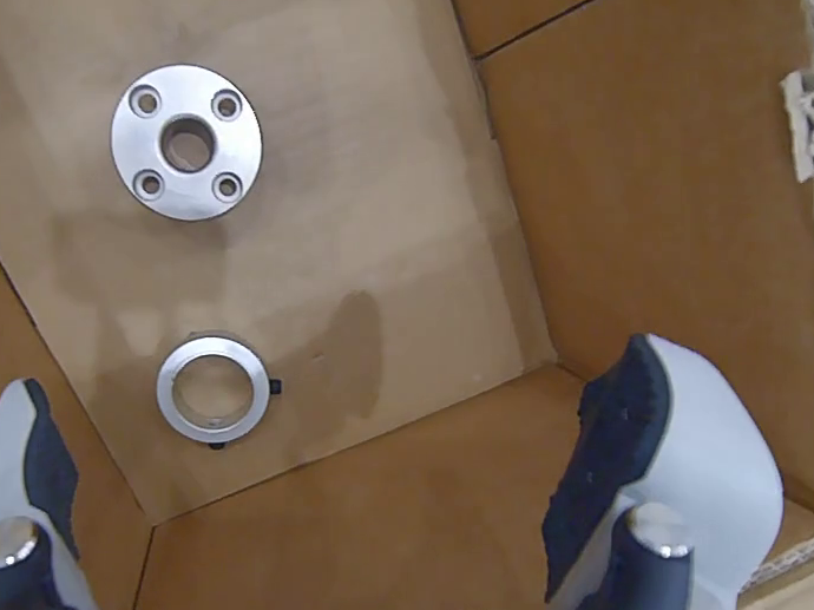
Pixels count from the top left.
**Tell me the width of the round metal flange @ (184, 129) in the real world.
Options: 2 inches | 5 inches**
2 inches

